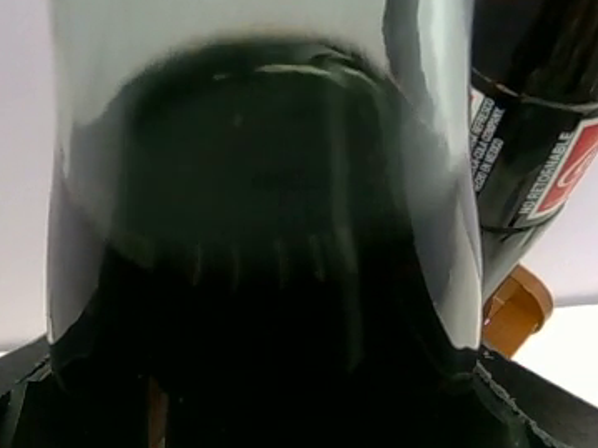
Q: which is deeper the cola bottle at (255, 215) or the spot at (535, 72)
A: spot at (535, 72)
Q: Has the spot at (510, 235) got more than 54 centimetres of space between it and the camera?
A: No
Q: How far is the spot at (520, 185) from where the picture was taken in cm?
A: 20.5
